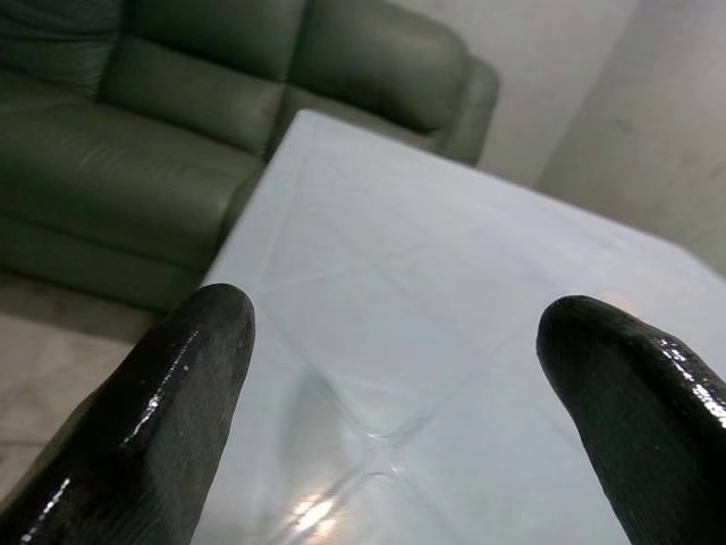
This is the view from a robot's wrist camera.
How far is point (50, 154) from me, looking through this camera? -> 868 millimetres
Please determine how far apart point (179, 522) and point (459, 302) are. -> 280 millimetres
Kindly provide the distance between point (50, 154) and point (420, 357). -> 921 millimetres
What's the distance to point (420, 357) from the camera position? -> 255 millimetres
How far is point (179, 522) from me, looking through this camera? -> 68 millimetres
